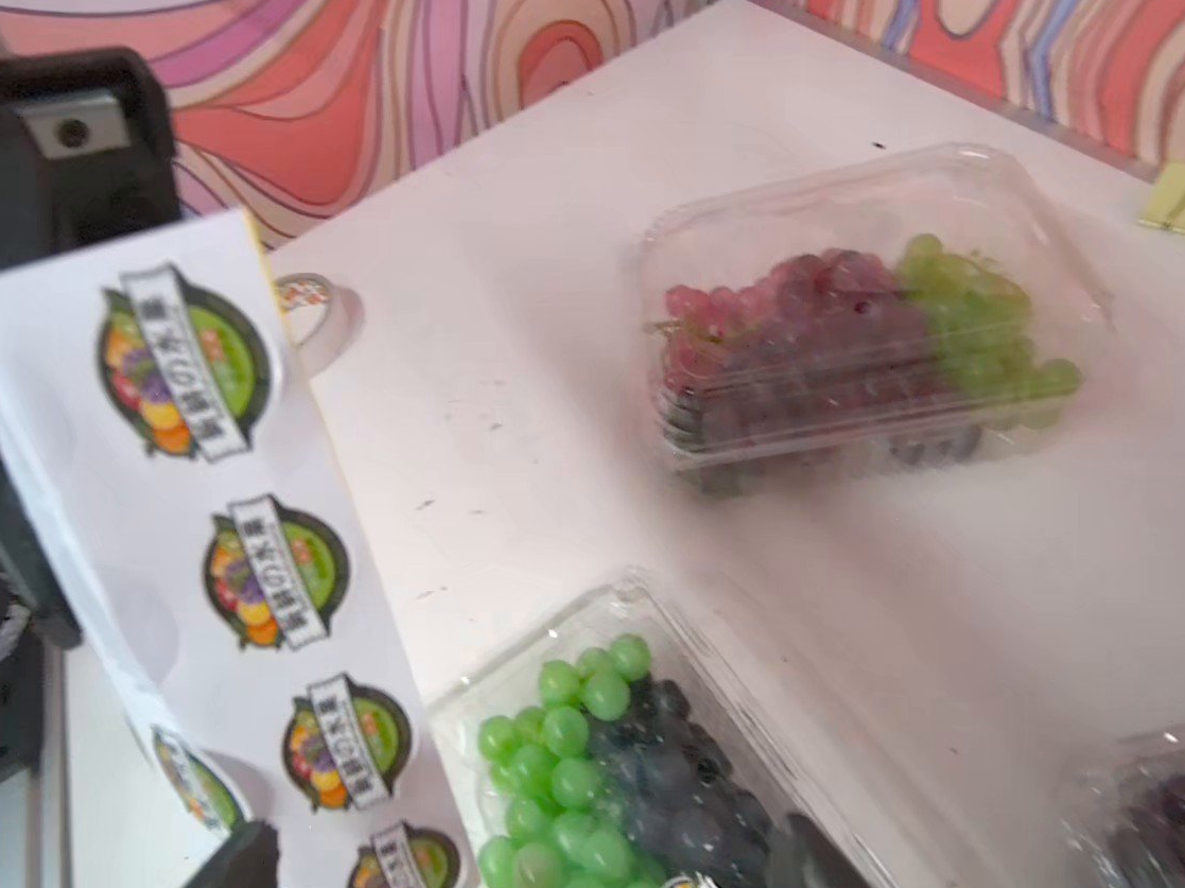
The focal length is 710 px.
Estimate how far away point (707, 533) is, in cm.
37.6
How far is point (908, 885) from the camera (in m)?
0.271
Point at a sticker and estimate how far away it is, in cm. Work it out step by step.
Location: (184, 360)
Edges: (173, 455), (196, 286)
Apparent size = sqrt((196 - 173)**2 + (455 - 286)**2) = 171 px
True size ~ 1.9 cm
Distance from the camera = focal length * true size / apparent size = 710 * 1.9 / 171 = 7.9 cm
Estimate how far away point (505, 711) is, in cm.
31.0
